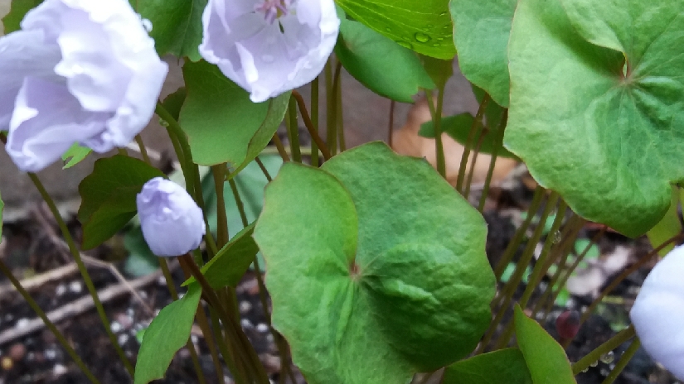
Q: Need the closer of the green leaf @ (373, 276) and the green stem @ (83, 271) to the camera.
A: The green leaf
